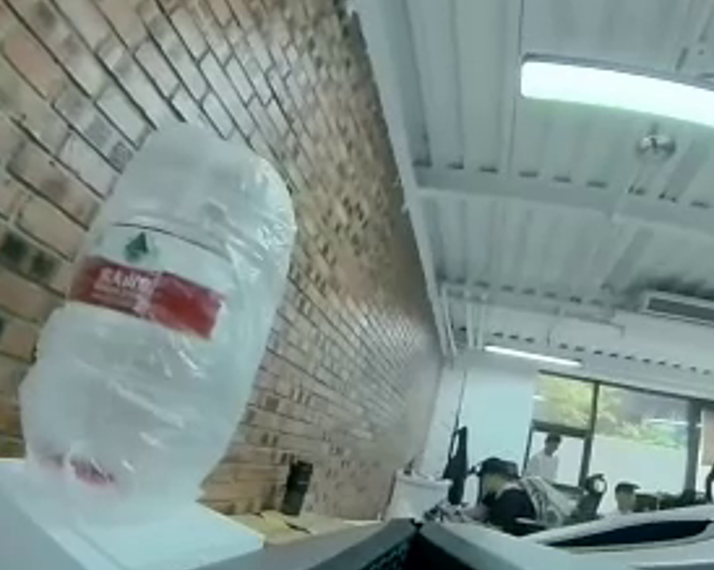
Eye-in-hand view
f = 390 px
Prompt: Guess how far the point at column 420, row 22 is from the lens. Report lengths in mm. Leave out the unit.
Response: 1807

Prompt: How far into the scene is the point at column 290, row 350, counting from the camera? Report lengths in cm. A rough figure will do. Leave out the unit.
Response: 136

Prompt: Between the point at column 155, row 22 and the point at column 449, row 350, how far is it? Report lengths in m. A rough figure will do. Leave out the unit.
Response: 4.29

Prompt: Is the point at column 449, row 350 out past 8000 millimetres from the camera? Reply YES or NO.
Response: NO

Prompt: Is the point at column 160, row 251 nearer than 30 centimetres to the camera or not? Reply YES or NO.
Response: NO

